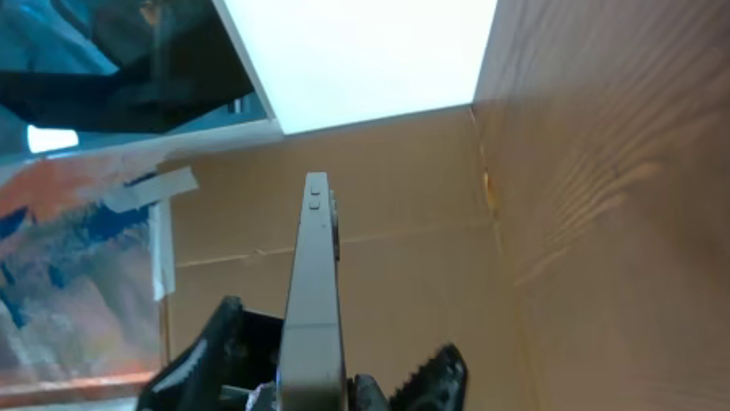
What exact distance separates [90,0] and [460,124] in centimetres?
60.6

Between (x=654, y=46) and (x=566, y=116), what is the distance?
16.1 centimetres

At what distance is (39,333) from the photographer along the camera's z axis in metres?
0.854

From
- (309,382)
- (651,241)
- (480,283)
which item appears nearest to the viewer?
(309,382)

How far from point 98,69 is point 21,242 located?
365mm

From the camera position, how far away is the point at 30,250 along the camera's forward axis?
893 millimetres

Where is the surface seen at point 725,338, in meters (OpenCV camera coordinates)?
(0.207, 0.078, 0.327)

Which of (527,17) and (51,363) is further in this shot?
(51,363)

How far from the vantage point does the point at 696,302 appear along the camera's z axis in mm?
352

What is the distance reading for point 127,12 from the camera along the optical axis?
705mm

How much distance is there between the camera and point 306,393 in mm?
70

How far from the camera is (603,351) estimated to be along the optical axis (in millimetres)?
498

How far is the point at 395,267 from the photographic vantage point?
87.5 cm

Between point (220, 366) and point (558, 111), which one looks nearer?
point (220, 366)

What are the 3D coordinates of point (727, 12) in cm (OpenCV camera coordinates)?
(18.6, -10.0, 30.2)

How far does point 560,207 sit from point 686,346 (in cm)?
22.6

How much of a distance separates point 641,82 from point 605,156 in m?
0.082

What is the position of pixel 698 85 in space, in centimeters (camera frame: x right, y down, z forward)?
(19.0, -6.8, 33.0)

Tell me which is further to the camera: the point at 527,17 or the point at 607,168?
the point at 527,17

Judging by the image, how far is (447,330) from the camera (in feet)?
2.777

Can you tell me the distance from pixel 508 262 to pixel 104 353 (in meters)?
0.677

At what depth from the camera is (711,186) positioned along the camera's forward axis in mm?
327

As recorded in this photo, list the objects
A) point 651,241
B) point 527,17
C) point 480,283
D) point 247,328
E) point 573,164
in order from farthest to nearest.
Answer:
point 480,283, point 527,17, point 573,164, point 651,241, point 247,328
